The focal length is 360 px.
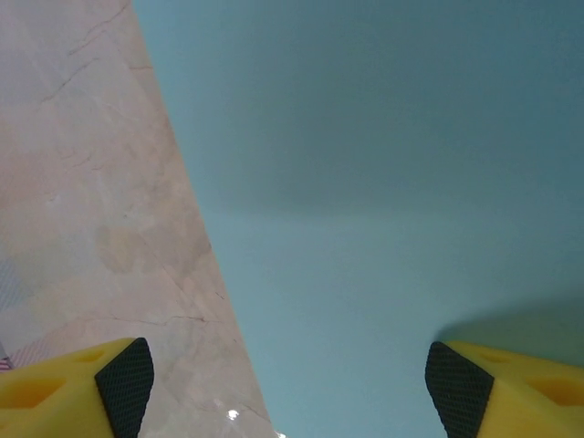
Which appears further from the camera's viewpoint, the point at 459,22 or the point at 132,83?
the point at 132,83

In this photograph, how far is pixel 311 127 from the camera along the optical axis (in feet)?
0.29

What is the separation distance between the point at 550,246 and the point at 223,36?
0.09m

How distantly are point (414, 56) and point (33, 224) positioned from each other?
277 mm

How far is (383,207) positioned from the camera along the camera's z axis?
84mm

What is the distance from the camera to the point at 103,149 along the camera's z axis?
0.15 meters

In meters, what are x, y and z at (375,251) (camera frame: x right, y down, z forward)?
(0.022, 0.008, 0.090)

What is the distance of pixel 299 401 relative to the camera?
0.14m

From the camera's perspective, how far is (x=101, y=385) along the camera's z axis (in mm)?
71

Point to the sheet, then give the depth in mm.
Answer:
(383, 182), 81 mm

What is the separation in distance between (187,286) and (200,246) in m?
0.03

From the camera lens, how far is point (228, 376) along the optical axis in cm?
16.2

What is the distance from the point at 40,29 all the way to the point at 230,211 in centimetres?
11.5

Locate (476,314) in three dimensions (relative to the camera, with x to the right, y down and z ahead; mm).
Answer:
(43, 21, 80)

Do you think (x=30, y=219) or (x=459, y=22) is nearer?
(x=459, y=22)

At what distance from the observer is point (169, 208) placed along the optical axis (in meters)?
0.14

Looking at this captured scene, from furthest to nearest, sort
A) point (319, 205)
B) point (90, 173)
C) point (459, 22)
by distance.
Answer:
point (90, 173) > point (319, 205) > point (459, 22)

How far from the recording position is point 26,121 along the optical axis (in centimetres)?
18.9
